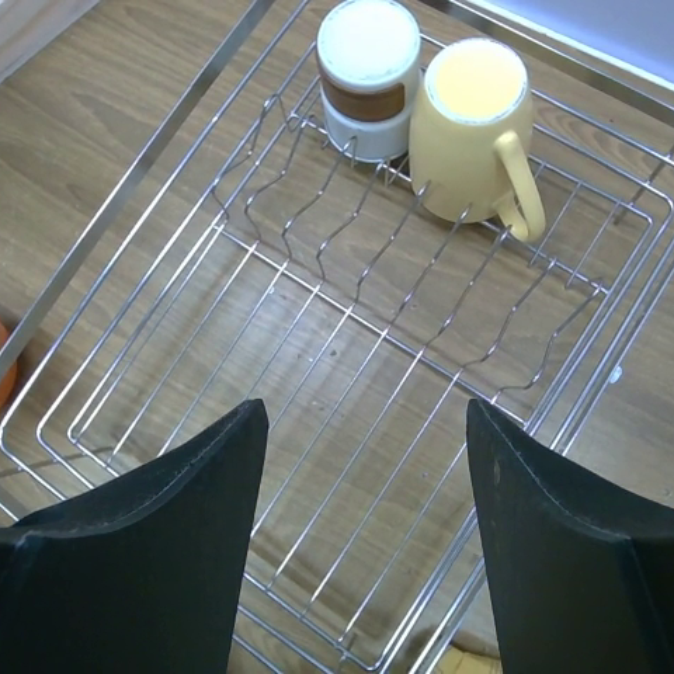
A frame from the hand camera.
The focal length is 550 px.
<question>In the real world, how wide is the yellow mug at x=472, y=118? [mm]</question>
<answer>Close to 73 mm.</answer>
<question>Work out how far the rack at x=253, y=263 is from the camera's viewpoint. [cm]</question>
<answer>Estimated at 44.3 cm.</answer>
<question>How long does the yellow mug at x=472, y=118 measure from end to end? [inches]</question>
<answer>That's around 4.6 in.</answer>
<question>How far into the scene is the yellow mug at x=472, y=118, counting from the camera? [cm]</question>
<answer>It's about 30.2 cm away.</answer>
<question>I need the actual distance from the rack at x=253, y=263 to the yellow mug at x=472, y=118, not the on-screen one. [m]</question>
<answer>About 0.218 m apart.</answer>
